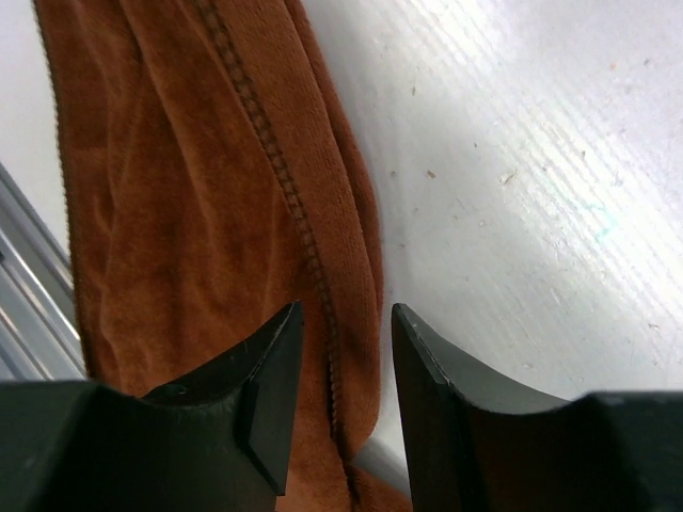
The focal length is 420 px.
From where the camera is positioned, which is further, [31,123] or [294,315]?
[31,123]

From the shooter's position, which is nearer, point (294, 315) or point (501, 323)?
point (294, 315)

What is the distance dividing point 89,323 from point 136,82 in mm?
131

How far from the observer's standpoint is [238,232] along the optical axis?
194 millimetres

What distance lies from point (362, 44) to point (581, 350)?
0.488ft

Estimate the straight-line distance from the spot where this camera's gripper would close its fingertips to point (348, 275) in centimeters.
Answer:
1.8

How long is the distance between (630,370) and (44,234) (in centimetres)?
29.9

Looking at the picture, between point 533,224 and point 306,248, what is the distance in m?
0.087

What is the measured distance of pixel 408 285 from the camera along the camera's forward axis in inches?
7.09

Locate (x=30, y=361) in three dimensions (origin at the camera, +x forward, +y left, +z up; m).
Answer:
(0.259, 0.199, -0.061)

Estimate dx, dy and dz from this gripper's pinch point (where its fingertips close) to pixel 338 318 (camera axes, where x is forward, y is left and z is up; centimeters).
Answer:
(1.7, 0.3, -0.4)

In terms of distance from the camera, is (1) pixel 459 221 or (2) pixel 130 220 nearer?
(1) pixel 459 221

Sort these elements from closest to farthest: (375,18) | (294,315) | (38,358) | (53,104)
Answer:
(294,315), (375,18), (53,104), (38,358)

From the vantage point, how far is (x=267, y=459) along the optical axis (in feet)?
0.292

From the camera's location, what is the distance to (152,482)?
4.6 centimetres

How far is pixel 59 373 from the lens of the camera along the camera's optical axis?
25.3cm

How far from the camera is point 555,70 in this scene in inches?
5.81

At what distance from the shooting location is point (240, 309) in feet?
0.673

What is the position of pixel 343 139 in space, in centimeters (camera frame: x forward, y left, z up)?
(16.5, 0.3, 4.9)

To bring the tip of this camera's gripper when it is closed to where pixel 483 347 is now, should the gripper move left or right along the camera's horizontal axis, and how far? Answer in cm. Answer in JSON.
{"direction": "right", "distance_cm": 5.8}

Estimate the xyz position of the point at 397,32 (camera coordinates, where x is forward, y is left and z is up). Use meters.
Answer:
(0.160, -0.018, 0.089)

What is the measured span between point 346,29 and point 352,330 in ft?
0.393

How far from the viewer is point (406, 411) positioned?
4.43 inches

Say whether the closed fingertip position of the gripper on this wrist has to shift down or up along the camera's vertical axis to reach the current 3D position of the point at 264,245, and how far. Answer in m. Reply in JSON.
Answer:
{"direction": "up", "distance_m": 0.026}

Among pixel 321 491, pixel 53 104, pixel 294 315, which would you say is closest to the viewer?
pixel 294 315

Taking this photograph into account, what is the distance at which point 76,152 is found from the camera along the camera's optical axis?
21.1 centimetres

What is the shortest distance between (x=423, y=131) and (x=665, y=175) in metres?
0.086
